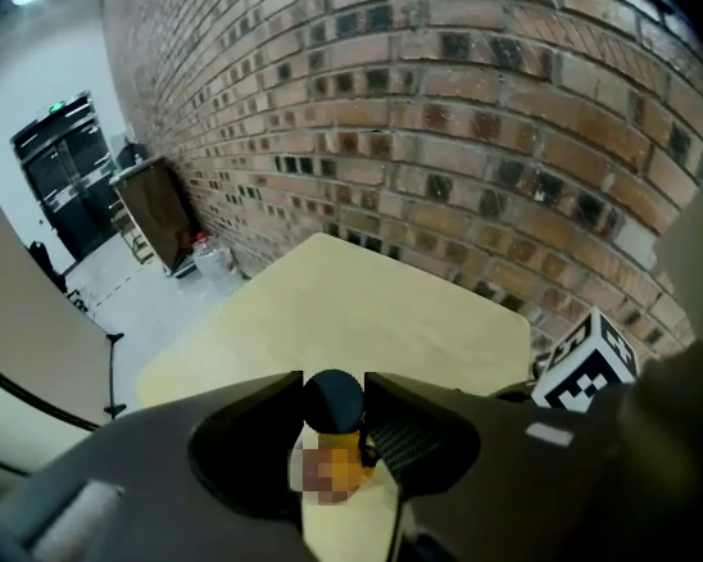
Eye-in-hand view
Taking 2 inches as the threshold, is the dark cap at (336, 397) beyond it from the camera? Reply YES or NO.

YES

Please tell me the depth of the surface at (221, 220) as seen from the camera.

~106.8 centimeters

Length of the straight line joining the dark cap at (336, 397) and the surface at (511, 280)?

~42.5 centimeters

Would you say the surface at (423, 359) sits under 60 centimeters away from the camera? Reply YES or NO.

YES

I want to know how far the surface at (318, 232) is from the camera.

~58.1 centimeters

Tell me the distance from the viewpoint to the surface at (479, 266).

~37.5 centimeters

